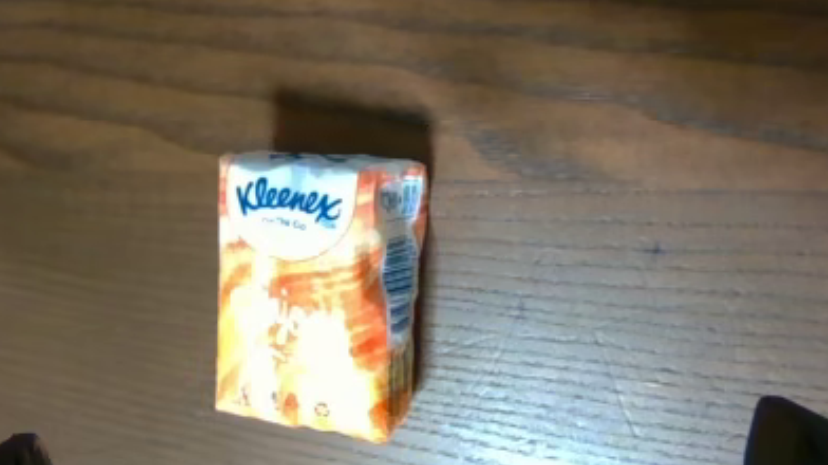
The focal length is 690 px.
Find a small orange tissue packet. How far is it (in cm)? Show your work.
Position in the image: (324, 216)
Opposite edges: (312, 427), (324, 157)
Span in the image = sqrt((324 - 312)**2 + (427 - 157)**2) = 270 px
Physical span ~ 7.2 cm
Depth = focal length * physical span / span in the image = 690 * 7.2 / 270 = 18.4 cm
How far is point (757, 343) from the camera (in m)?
0.168
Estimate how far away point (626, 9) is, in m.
0.170
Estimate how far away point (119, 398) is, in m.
0.246
